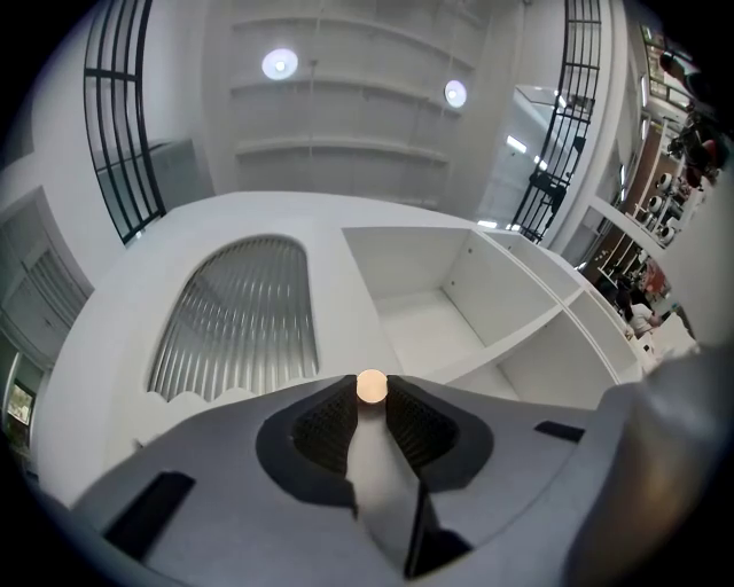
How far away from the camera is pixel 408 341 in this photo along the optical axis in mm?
441

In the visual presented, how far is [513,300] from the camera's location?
13.96 inches

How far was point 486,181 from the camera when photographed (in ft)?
12.072

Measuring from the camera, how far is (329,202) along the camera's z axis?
1177 mm

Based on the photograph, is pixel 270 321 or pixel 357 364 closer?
pixel 357 364

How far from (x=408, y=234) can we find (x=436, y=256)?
134 mm

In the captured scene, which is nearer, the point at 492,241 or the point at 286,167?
the point at 492,241

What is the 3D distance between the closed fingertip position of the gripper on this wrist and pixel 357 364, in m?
0.028

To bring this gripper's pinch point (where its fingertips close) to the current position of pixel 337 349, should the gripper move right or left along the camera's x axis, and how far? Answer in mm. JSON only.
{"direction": "left", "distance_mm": 35}

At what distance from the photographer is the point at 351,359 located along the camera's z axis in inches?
5.21

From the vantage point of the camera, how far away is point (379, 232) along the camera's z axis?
36.7 cm

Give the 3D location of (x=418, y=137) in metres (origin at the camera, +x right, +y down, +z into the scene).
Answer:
(1.145, -3.694, 3.252)

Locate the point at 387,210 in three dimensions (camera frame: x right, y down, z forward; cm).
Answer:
(12.1, -57.6, 116.4)

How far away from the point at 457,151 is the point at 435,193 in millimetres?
1287

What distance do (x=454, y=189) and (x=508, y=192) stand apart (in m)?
1.910

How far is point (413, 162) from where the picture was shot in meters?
3.724

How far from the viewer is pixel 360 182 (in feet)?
12.594

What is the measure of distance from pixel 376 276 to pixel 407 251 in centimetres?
10.4

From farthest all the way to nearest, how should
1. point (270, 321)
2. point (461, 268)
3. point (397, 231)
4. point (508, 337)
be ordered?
1. point (461, 268)
2. point (397, 231)
3. point (508, 337)
4. point (270, 321)

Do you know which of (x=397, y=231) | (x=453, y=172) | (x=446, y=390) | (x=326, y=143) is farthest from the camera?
(x=453, y=172)

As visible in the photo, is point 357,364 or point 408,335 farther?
point 408,335

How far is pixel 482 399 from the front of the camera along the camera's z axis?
0.200ft

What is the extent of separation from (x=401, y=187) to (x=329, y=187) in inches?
74.82

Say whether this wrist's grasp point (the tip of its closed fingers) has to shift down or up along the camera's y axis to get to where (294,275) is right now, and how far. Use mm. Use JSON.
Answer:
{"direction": "up", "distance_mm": 72}

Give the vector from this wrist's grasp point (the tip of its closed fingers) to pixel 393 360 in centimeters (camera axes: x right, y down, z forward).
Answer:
(1.2, 0.4, 2.7)

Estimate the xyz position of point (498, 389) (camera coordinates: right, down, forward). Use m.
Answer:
(0.332, 0.255, 0.353)

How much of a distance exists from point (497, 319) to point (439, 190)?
5.264 meters
